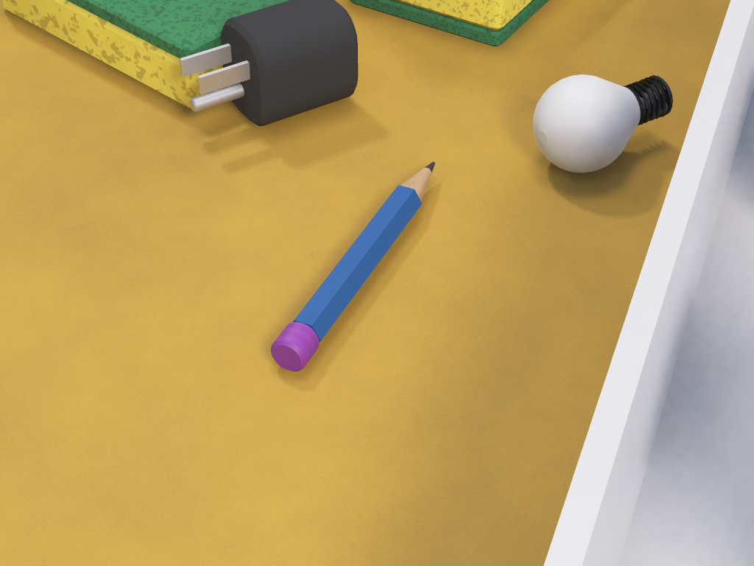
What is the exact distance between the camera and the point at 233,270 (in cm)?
46.5

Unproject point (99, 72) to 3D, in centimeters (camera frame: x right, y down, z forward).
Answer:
(-9.8, -7.4, 55.1)

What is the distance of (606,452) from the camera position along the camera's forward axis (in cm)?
30.2

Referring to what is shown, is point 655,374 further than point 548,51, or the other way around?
point 548,51

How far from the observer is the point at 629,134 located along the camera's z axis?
19.46 inches

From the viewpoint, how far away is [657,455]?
0.40m

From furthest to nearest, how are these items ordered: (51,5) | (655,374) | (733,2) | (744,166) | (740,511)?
1. (51,5)
2. (744,166)
3. (733,2)
4. (740,511)
5. (655,374)

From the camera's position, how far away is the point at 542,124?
0.49 metres

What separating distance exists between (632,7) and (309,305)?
219 mm

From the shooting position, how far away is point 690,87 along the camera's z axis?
1.783ft

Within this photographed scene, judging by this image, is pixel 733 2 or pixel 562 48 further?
pixel 562 48

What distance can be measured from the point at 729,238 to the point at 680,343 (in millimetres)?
54

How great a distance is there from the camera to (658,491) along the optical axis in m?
0.39

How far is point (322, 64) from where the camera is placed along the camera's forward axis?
0.51 m

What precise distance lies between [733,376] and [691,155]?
75 millimetres

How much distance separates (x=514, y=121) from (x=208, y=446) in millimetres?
178

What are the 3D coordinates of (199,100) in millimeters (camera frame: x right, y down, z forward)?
(-58, -60, 512)
